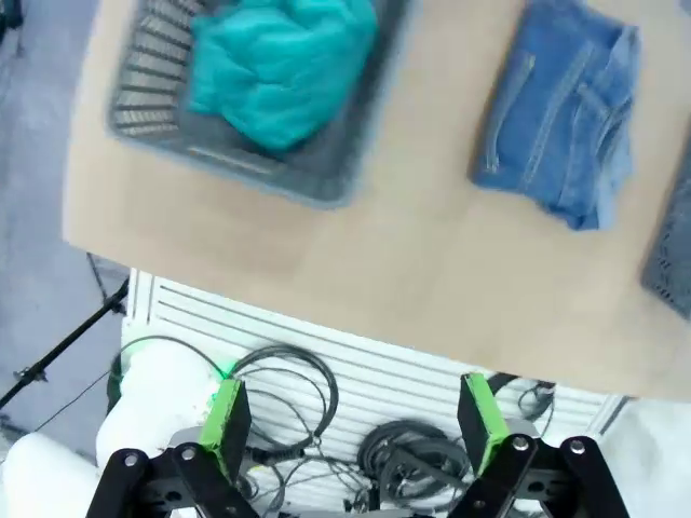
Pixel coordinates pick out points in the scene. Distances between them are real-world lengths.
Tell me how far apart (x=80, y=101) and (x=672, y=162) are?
790 millimetres

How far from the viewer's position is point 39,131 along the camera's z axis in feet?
3.893

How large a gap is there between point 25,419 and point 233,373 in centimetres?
222.7

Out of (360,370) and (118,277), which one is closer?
(360,370)

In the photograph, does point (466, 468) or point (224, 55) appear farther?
point (466, 468)

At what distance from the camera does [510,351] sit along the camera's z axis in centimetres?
48.6

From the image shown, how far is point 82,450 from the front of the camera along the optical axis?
1718mm

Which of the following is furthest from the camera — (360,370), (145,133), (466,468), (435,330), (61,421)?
(61,421)

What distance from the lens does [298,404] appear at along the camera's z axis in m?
0.680

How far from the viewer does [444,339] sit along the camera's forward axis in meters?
0.479

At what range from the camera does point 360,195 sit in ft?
1.385

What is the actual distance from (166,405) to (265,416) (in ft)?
0.695

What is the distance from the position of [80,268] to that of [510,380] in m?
1.588

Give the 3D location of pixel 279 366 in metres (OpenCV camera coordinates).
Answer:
(-0.114, 0.184, 0.653)

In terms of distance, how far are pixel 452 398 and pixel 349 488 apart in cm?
30.4

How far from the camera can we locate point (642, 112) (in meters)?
0.377

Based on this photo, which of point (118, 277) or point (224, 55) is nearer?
point (224, 55)

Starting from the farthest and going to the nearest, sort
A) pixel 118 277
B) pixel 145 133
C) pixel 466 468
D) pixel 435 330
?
pixel 118 277 > pixel 466 468 > pixel 435 330 > pixel 145 133

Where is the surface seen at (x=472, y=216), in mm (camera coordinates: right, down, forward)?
(146, -50, 428)

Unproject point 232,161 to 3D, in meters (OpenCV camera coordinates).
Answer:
(-0.097, -0.086, 0.322)

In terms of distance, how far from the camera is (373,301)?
462mm

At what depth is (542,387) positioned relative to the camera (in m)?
0.656

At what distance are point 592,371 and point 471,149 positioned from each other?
39.5cm
